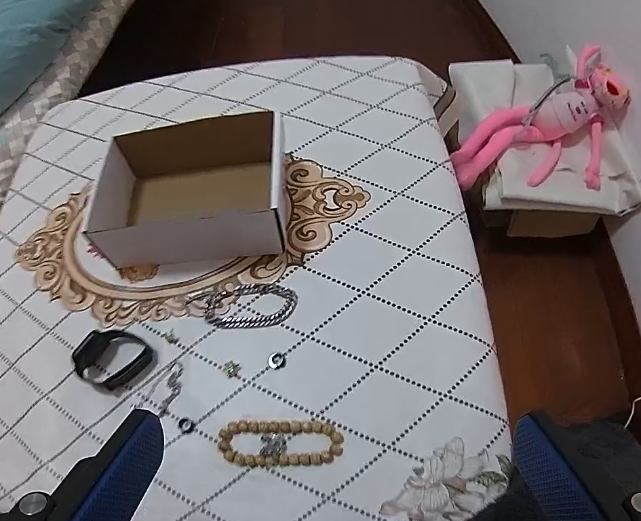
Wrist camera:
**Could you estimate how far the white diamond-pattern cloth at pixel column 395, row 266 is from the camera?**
Approx. 37.6 centimetres

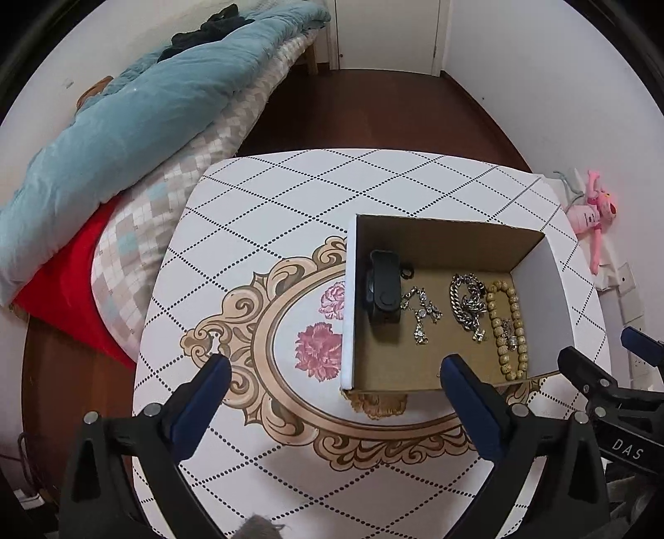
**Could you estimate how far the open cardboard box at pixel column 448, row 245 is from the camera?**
Approx. 19.4 centimetres

